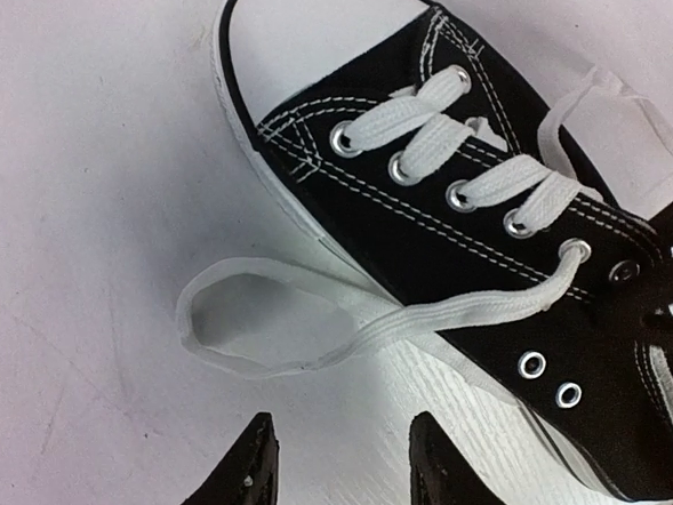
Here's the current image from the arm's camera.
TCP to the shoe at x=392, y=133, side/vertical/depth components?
right 1.1 cm / up 6.8 cm / forward 3.4 cm
